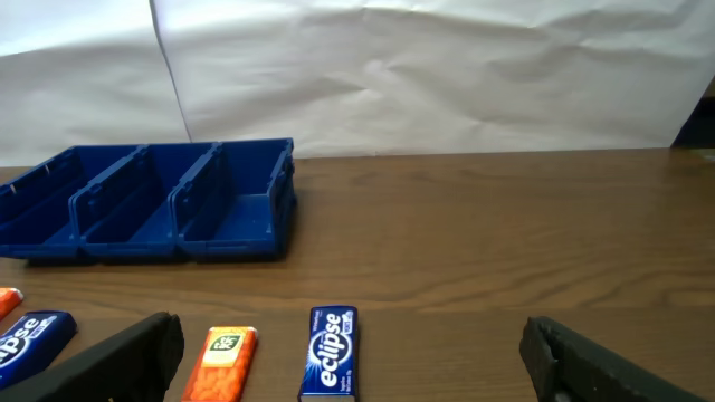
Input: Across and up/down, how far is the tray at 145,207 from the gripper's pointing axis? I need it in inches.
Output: The sideways and vertical offset from the gripper's axis to the tray at 145,207 is 10.5 in to the left and 5.7 in down.
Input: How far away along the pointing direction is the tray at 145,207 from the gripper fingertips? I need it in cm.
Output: Projected onto the approach axis, the distance from the fingertips to the tray at 145,207 comes to 32.0 cm.
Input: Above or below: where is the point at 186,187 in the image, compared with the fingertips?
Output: The point at 186,187 appears above the fingertips in the image.
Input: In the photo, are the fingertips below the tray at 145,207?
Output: Yes.
